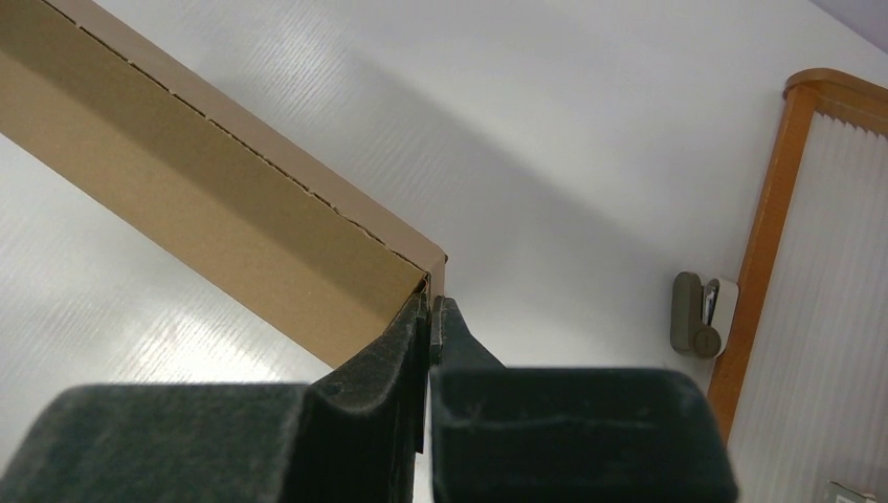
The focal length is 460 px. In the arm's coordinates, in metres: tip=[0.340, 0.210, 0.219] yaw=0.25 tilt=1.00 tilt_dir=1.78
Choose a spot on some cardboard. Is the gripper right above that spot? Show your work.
Cardboard: at (109, 110)
Where the gripper would land: (429, 307)
Offset right in the picture ≈ -0.127 m
Offset up in the picture ≈ 0.077 m
Picture right, in the arm's axes = (cos(yaw), sin(yaw)) = (cos(0.25), sin(0.25)) = (0.969, 0.247)
Picture up, in the arm's axes = (-sin(yaw), cos(yaw)) = (-0.247, 0.969)
Move = offset right * picture right + offset up * picture up = -0.127 * (0.969, 0.247) + 0.077 * (-0.247, 0.969) = (-0.142, 0.043) m
Target = tip + move = (0.340, 0.210) + (-0.142, 0.043) = (0.198, 0.253) m
Length of the move = sqrt((-0.142)^2 + 0.043^2) = 0.148 m
Lined up (within 0.02 m)? 0.148 >= 0.02, so no
